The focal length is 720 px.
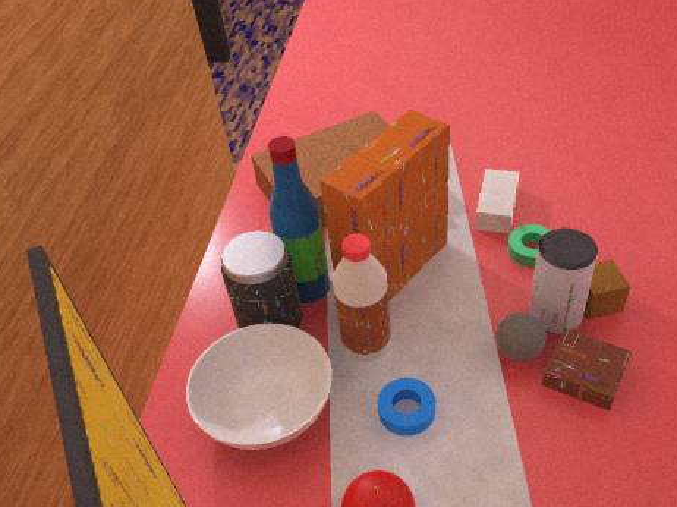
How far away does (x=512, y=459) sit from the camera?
0.751m

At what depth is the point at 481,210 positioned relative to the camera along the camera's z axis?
38.73 inches

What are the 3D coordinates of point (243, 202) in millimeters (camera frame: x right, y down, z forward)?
(-141, -76, 1093)

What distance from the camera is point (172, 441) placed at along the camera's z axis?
81.1 centimetres

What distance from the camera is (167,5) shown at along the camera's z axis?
5.474 feet

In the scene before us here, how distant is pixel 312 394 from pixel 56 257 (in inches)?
25.62

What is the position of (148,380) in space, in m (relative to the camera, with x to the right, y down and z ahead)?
(-0.426, 0.286, 1.638)

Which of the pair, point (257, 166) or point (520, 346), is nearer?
point (520, 346)

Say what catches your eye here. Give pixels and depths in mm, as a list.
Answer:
- bottle (362,301): 783 mm
- box (393,197): 821 mm
- bowl (260,386): 848 mm

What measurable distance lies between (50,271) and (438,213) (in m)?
0.612

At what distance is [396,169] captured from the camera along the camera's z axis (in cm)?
80.2

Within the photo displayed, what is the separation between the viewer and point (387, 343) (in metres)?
0.860

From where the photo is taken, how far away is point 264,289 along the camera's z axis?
32.37 inches

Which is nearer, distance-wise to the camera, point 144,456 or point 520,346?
point 144,456

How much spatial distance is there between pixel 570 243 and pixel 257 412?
0.405m

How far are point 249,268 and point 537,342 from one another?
336 millimetres

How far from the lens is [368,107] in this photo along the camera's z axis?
1.243 metres
